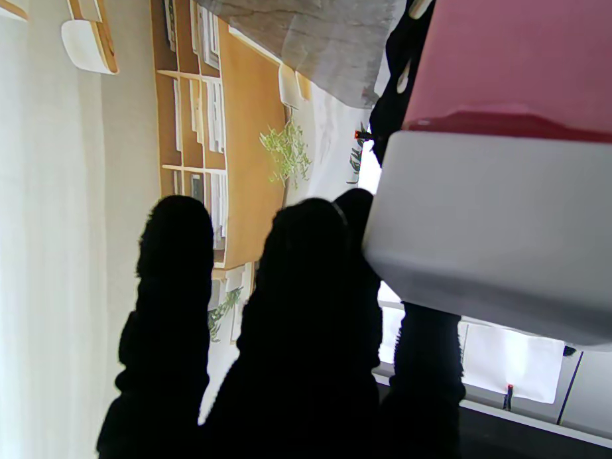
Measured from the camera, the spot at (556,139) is 63 mm away.
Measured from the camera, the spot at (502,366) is 1591 mm away.
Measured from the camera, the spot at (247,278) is 591 mm away.
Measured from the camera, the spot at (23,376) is 310 mm away.
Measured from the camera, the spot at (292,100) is 685 mm away.
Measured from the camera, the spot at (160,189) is 426 mm away.
